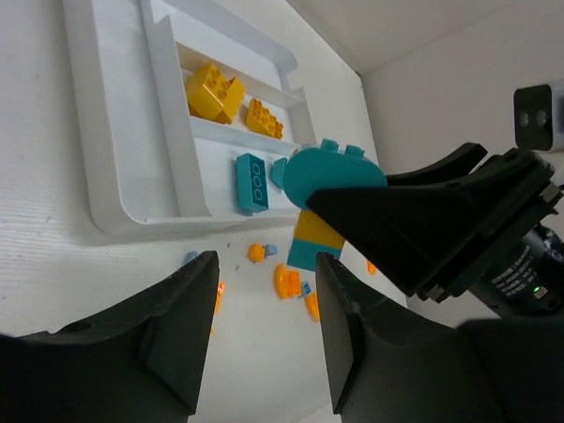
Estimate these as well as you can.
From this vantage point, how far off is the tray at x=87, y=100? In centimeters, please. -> Approximately 28.5 cm.
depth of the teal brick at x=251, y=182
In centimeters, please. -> Roughly 42.6 cm from the viewpoint.
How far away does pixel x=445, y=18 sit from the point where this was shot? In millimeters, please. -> Roughly 822 mm from the viewpoint.
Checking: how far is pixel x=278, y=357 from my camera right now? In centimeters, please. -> I'd say 42.0 cm.
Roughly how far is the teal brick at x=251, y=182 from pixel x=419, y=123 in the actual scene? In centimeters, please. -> It comes to 64.2 cm.
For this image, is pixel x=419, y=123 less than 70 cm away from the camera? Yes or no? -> No.
